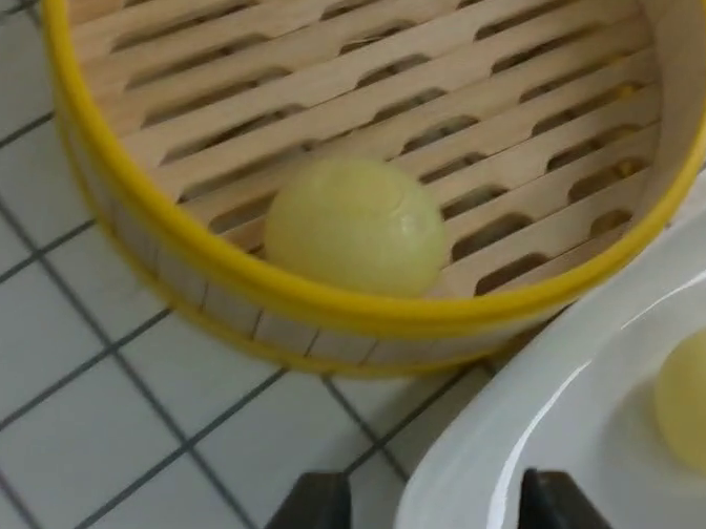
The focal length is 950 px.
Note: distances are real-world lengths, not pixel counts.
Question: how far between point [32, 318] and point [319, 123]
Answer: ~113 mm

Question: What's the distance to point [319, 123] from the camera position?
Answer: ~323 mm

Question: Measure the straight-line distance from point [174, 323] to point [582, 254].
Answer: ~137 mm

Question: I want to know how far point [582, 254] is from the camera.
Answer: ~314 mm

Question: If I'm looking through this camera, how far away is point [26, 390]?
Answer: ~301 mm

